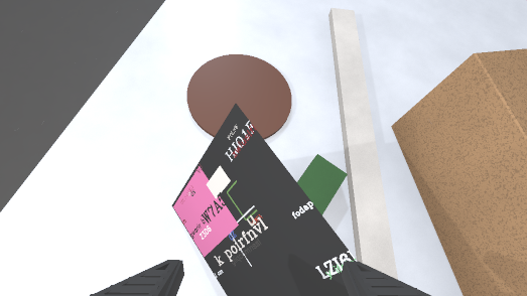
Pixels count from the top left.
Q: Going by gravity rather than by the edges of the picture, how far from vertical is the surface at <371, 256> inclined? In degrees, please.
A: 90°.
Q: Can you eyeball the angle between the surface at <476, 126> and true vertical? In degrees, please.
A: 0°.
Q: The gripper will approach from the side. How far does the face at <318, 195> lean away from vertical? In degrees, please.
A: 90°.
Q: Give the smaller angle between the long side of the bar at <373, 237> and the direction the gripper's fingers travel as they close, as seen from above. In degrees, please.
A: 90°.
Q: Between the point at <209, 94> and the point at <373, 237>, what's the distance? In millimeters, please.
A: 187 mm.
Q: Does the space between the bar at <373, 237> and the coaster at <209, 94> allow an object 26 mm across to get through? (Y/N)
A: Y.
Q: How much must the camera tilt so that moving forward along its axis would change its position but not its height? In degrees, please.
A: 63°.
